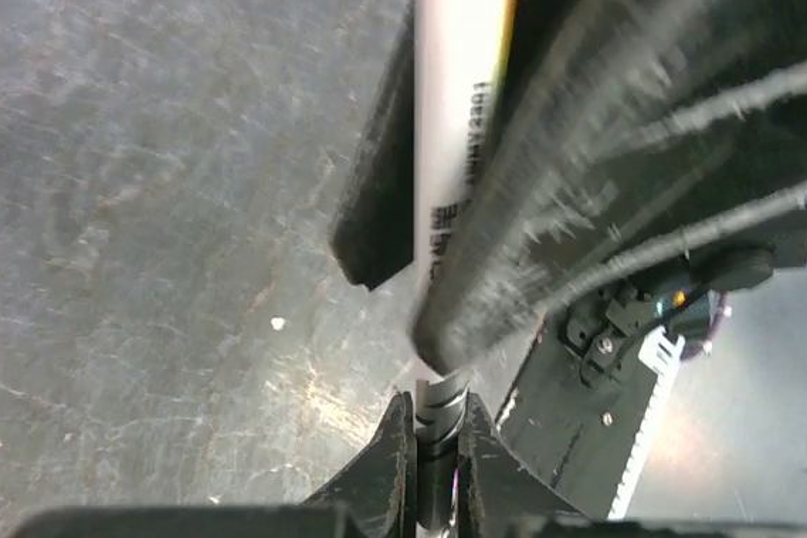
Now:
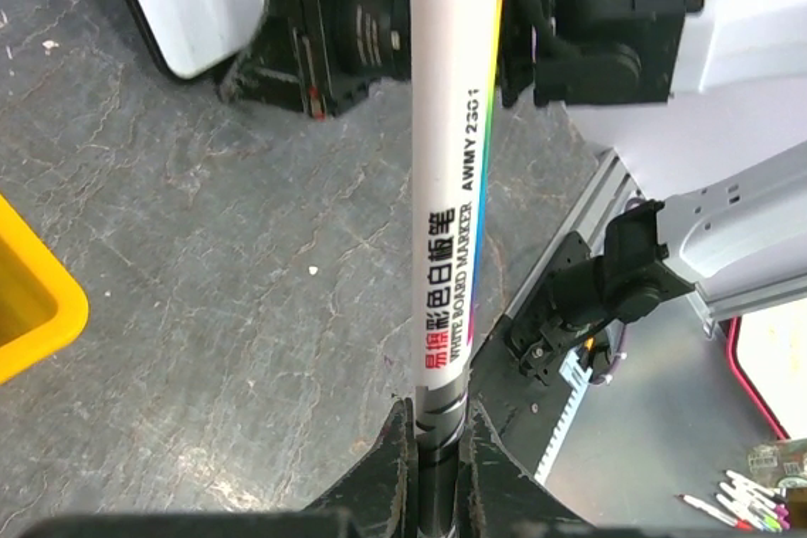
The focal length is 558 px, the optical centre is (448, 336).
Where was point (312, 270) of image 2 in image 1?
[276, 323]
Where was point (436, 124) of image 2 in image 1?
moved
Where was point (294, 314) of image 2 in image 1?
[259, 391]
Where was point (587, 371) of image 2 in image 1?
[678, 343]
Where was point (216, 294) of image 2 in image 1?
[147, 398]
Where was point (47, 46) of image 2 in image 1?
out of view
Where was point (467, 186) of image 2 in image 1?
moved
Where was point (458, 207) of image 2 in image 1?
moved
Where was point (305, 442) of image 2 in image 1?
out of view
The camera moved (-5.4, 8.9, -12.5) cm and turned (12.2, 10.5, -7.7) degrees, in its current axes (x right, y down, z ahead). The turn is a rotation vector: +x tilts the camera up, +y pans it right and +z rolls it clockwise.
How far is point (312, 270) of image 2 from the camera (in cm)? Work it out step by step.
In image 1: (276, 323)
Lens distortion: small
With the camera's turn undone = (276, 323) rotated by (-12.2, -10.5, 7.7) degrees = (148, 414)
Parallax in x = 148 - 312 = -164 px
Pixels from centre = 148 - 448 = -300 px
Depth = (focal length * move right - pixels from centre * move ahead) / parallax = (558 * (-5.4) - (-300) * (-12.5)) / (-164) = (-3013.2 - 3750) / (-164) = -6763.2 / (-164) = 41.2 cm
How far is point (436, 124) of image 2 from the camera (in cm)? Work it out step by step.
In image 1: it moved, so can't triangulate
Depth: about 7.2 cm
